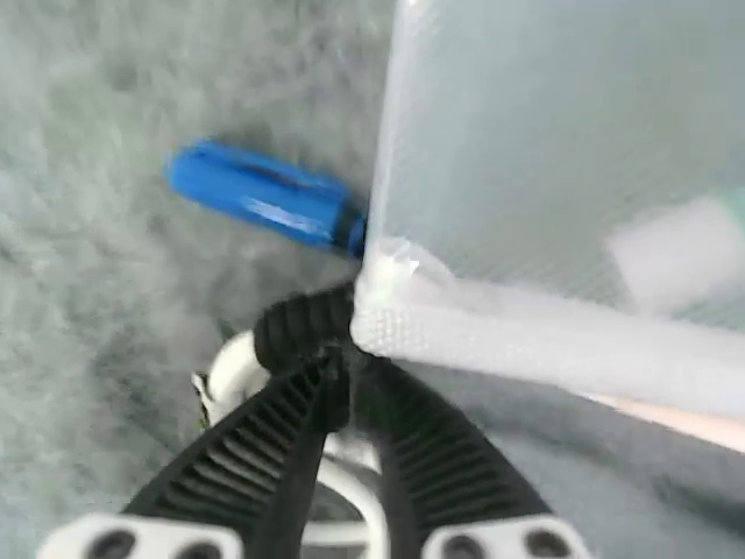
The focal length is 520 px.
* **object length the blue pen at (252, 186) (centimetres):** 4.8
* **object width the blue pen at (252, 186) (centimetres):** 1.6
